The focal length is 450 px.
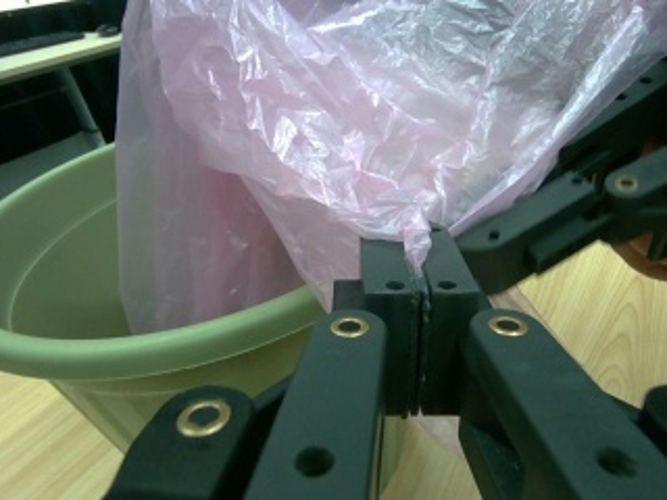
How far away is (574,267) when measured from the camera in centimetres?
42.2

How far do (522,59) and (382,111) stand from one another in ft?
0.148

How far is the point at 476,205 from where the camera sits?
0.361 feet

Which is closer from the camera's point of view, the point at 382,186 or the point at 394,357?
the point at 394,357

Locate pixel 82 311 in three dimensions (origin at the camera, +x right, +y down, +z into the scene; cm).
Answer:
(-14.0, 3.4, 26.2)

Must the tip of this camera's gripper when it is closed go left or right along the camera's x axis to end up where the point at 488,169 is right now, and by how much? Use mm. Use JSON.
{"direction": "right", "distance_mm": 23}

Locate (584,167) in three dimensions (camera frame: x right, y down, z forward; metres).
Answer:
(0.076, -0.025, 0.131)

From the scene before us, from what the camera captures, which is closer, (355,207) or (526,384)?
(526,384)

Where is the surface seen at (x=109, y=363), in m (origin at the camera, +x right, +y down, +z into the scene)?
(-0.066, 0.033, 0.137)

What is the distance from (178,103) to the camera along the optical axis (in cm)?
13.3

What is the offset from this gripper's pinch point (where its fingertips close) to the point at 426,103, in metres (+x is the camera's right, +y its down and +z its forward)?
(0.009, -0.049, 0.014)

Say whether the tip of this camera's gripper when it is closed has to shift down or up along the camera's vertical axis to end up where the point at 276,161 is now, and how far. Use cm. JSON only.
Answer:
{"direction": "up", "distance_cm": 3.1}

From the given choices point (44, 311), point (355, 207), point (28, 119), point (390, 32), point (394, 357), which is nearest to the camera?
point (394, 357)

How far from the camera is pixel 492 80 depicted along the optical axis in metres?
0.127

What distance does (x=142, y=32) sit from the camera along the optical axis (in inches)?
5.66

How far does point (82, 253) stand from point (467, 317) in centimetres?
25.4

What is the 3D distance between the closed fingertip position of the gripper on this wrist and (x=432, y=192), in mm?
24

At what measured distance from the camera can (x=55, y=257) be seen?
0.838 ft

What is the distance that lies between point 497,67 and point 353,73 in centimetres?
4.2

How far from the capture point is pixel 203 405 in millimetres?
61

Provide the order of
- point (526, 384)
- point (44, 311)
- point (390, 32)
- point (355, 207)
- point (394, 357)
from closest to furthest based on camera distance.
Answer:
point (526, 384) < point (394, 357) < point (355, 207) < point (390, 32) < point (44, 311)

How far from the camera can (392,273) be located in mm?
91

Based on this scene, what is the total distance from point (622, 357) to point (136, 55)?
0.370 m

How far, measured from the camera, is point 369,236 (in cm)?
10.8

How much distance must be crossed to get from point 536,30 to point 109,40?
173.9 centimetres

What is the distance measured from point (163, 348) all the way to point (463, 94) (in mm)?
116

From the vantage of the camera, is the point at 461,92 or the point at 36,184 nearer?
the point at 461,92
